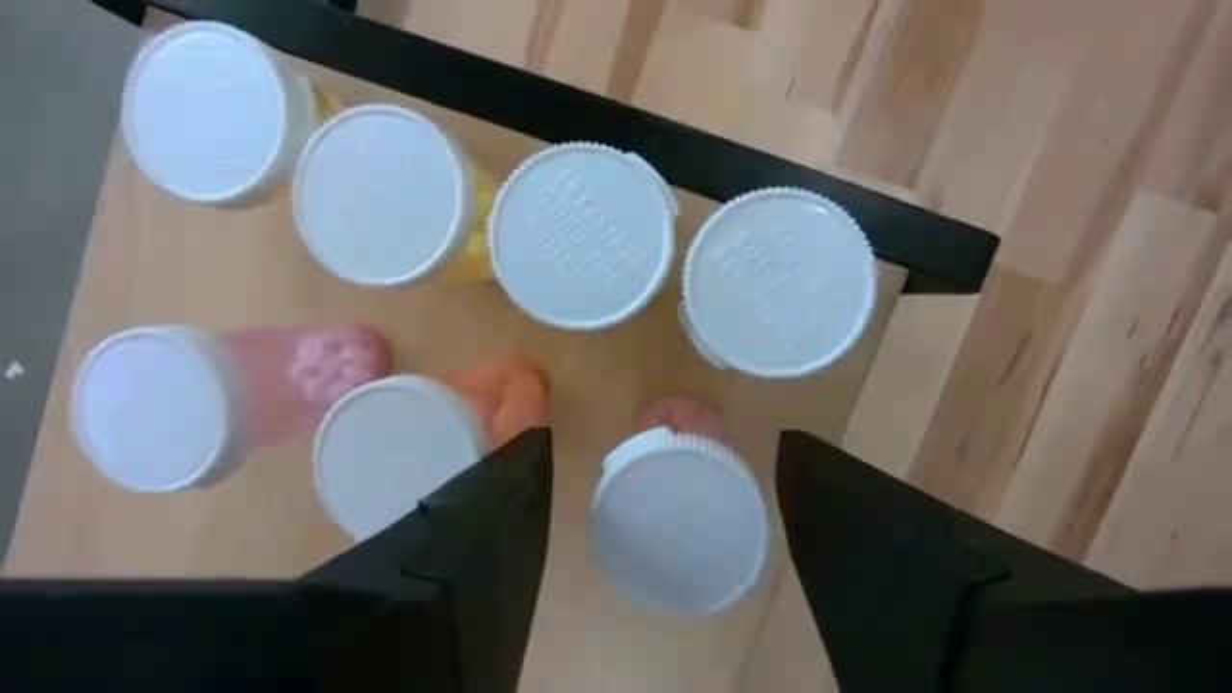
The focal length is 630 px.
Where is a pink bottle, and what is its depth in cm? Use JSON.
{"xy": [195, 395], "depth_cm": 9.7}
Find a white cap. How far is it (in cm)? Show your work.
Pixel: (584, 212)
Endpoints: (583, 143), (583, 328)
Apparent size = 328 − 143 = 185 px
True size ≈ 2.6 cm
Depth = focal length × true size / apparent size = 630 × 2.6 / 185 = 8.9 cm
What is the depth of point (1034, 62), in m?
0.269
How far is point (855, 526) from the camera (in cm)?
7.8
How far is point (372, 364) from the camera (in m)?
0.143
